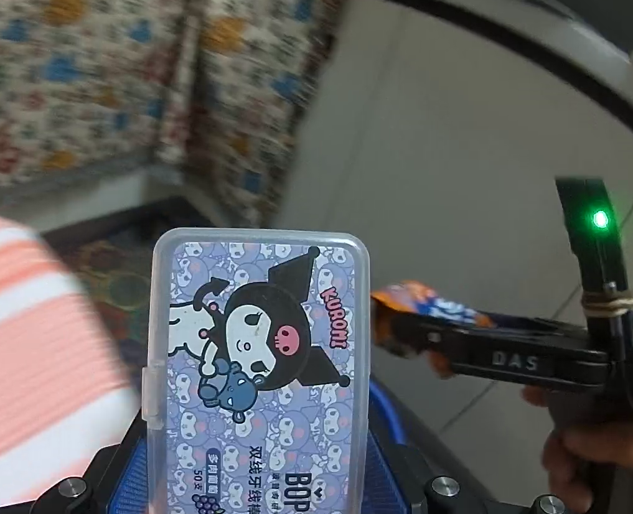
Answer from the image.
How far does the point at (x=76, y=461) sit from the point at (x=563, y=439) in cm?
25.7cm
Tell me how far into the scene the point at (x=193, y=355) sits, measured from the camera. Measure in cm.
8.9cm
What is the depth value of the point at (x=88, y=376) in cm?
18.5cm
Taking depth into account, what's the distance between the point at (x=178, y=75) and the point at (x=193, y=355) in cm?
79.2cm
What's the camera depth reading for the point at (x=563, y=439) in cm?
15.9cm
